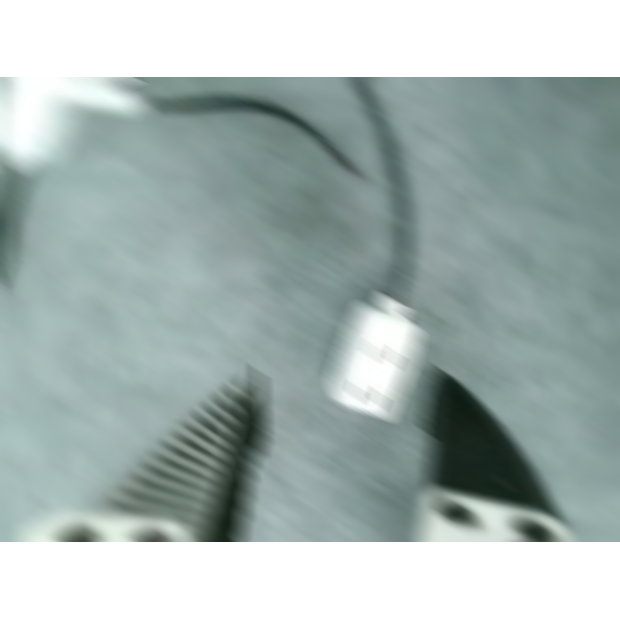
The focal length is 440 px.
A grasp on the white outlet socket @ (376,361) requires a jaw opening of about 31 millimeters.
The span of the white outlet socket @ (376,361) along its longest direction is 53 millimeters.
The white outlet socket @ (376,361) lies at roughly 194 millimeters from the camera.
